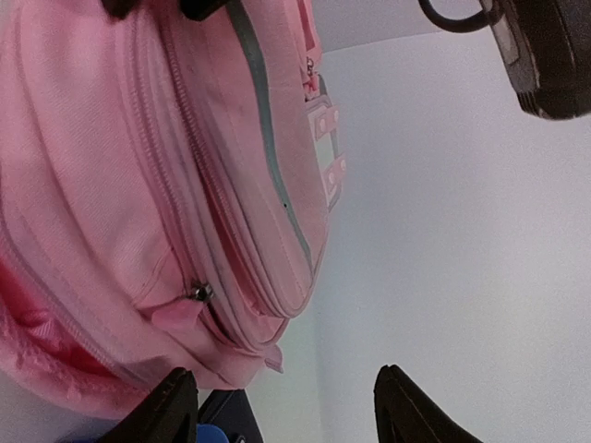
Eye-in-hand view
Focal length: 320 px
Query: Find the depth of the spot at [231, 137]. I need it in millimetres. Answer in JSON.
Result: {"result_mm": 123}
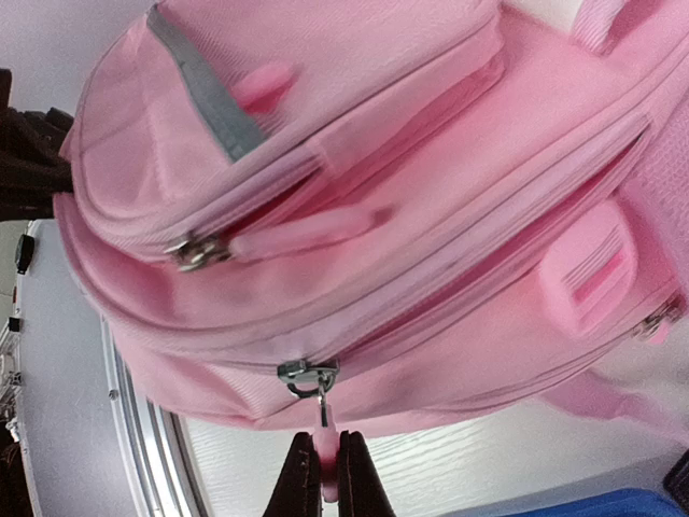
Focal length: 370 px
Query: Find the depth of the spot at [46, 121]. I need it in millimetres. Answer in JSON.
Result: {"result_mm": 301}
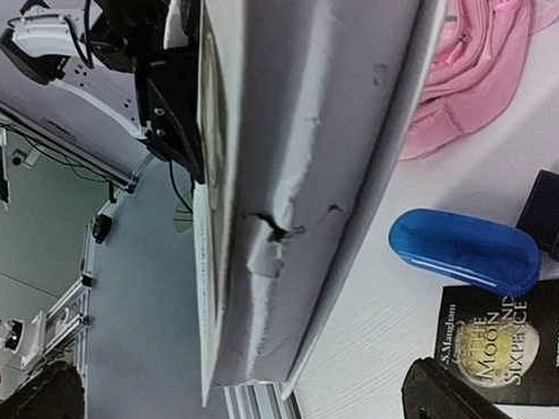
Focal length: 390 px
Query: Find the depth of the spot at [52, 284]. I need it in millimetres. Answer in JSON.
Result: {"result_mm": 1742}
